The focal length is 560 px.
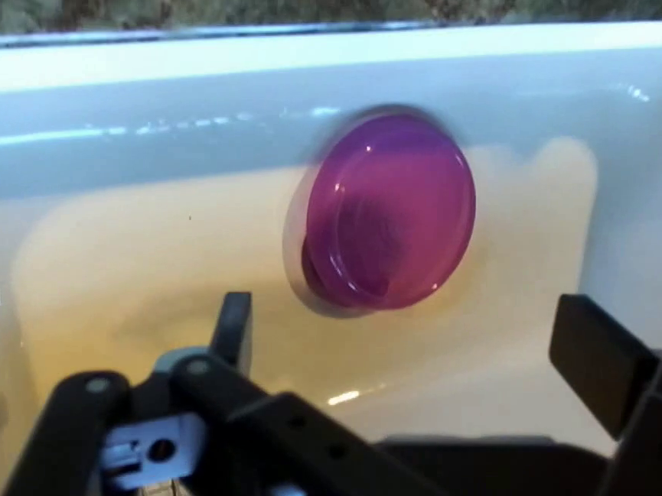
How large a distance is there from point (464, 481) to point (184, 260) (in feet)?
1.33

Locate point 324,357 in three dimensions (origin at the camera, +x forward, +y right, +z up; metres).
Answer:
(0.572, -0.008, -0.112)

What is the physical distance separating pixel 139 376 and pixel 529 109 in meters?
0.45

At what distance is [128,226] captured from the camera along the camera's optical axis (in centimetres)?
43.4

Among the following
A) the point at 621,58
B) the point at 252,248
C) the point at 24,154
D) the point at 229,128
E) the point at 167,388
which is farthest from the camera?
the point at 621,58

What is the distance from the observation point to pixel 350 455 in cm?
8.3

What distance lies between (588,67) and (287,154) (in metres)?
0.32

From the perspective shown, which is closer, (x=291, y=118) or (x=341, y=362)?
(x=291, y=118)

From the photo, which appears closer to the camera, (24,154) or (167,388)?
(167,388)

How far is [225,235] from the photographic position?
475mm

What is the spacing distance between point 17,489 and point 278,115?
0.41 m

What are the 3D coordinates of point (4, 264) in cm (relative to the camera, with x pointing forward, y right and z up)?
(39.9, -24.1, -1.2)

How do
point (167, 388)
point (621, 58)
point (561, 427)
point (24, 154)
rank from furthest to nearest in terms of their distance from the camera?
point (561, 427)
point (621, 58)
point (24, 154)
point (167, 388)

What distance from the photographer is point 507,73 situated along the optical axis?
53.8cm

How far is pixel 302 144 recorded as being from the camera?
18.81 inches

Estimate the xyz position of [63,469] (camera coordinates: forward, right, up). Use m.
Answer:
(0.083, -0.041, -0.034)

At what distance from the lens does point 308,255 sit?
1.709ft

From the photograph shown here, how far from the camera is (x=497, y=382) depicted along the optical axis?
695mm

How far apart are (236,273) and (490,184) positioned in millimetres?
272

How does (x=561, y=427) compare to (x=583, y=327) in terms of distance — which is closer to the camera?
(x=583, y=327)

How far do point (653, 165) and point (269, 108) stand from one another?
1.407 ft

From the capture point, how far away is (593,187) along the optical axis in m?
0.64

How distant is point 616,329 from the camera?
0.451 feet
